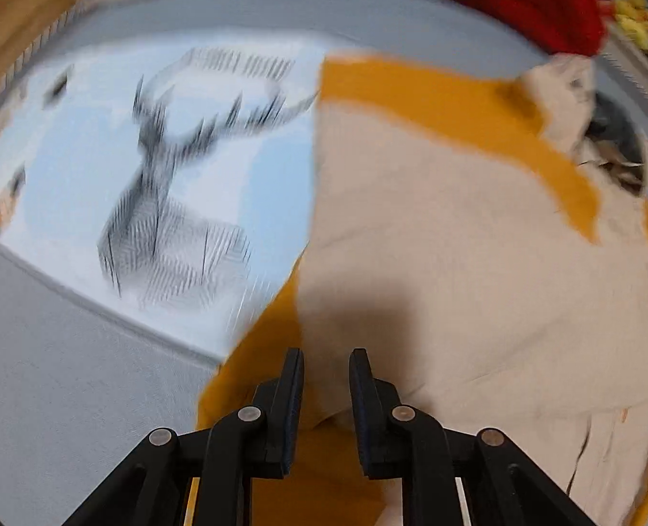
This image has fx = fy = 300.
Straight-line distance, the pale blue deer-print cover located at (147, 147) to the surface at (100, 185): 5 cm.
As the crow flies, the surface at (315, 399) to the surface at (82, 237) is 21 cm.
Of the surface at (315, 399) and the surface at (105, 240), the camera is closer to the surface at (315, 399).
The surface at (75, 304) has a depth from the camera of 16 cm.
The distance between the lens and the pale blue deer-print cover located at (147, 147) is 20 cm.
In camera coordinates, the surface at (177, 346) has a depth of 16 cm.
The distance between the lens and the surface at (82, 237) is 17 cm.
